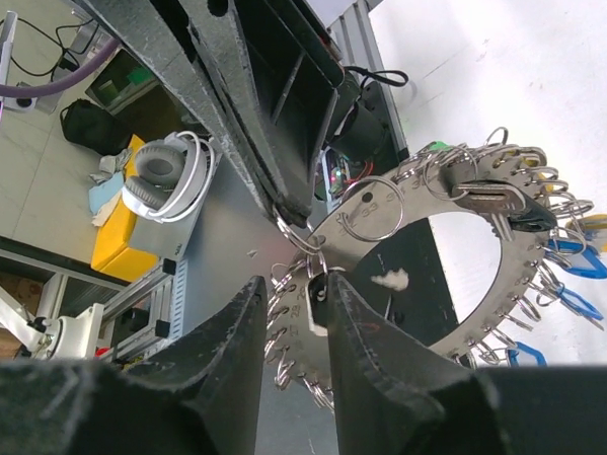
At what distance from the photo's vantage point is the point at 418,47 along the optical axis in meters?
0.56

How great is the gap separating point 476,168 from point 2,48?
66.0 centimetres

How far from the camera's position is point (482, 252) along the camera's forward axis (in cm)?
39.3

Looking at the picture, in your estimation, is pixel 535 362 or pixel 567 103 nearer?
pixel 535 362

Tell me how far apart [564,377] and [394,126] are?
527 mm

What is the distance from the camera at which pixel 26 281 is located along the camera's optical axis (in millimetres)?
2489

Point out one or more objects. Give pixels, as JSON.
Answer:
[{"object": "keyring", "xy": [479, 317]}]

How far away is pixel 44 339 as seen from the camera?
0.86 meters

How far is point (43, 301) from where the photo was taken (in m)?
2.45

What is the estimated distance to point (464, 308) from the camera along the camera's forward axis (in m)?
0.39

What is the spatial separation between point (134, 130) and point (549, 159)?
108.57 inches

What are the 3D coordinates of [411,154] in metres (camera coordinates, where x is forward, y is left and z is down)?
(0.499, -0.123, -0.083)

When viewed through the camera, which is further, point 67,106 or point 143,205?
point 67,106

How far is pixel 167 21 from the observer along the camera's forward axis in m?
0.16

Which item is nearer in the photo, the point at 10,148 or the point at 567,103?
the point at 567,103

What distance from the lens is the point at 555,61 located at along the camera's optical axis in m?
0.41

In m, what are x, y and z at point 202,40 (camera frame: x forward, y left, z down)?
(0.159, 0.037, -0.068)

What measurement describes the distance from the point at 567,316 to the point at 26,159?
2.84 m
